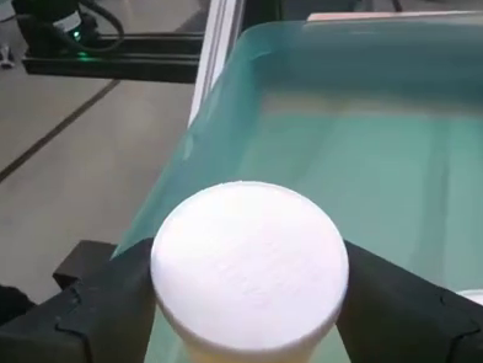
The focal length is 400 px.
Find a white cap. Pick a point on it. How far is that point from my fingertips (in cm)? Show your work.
Where the fingertips would meet: pixel (242, 251), depth ≈ 10.9 cm
White cap: pixel (248, 262), depth ≈ 8.6 cm
Ahead = object depth - fingertip depth = 8.6 - 10.9 = -2.3 cm
Right of the fingertips ≈ -0.1 cm
Down from the fingertips ≈ -0.2 cm
Straight-line distance = √(ahead² + right² + down²) = √((-2.3)² + (-0.1)² + (-0.2)²) = 2.3 cm
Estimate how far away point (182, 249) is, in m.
0.090
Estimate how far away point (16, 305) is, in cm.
56.8
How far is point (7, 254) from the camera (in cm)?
134.6
